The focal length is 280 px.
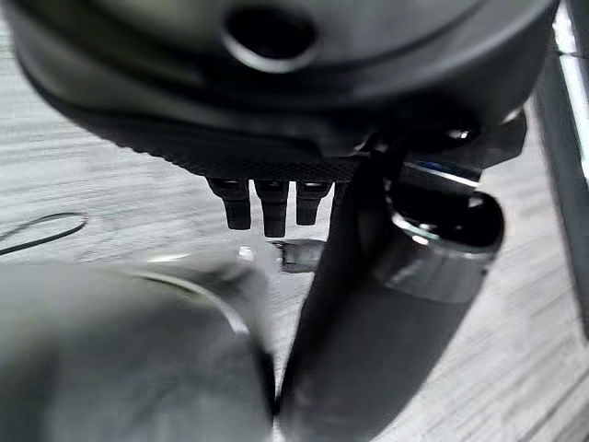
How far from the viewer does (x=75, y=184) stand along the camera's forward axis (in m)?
0.532

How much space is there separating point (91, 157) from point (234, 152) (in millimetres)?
634

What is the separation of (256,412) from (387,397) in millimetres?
57

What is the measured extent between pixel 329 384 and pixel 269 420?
1.95 inches

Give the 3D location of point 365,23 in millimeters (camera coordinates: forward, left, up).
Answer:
(44, -9, 32)

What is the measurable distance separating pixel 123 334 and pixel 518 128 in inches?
5.89

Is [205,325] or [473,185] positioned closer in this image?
[473,185]

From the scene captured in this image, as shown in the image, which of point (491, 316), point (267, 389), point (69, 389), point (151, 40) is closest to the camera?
point (151, 40)

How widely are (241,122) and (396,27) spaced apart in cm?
3.2

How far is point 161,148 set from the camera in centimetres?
7.0

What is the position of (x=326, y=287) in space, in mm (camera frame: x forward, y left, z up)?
(72, -5, -14)

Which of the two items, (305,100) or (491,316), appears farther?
(491,316)

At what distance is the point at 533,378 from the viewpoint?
38.02 inches

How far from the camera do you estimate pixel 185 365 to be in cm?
10.4

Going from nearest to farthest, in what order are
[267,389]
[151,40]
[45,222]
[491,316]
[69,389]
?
1. [151,40]
2. [69,389]
3. [267,389]
4. [45,222]
5. [491,316]

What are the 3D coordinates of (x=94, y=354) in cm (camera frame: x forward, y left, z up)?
(10.5, 8.1, -4.7)

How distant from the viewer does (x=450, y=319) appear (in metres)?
0.063

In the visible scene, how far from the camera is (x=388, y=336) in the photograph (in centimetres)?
6.6

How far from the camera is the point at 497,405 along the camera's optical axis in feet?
2.898

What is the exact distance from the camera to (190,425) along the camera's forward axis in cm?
9.2

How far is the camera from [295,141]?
0.206 feet

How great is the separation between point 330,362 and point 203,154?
0.064 meters
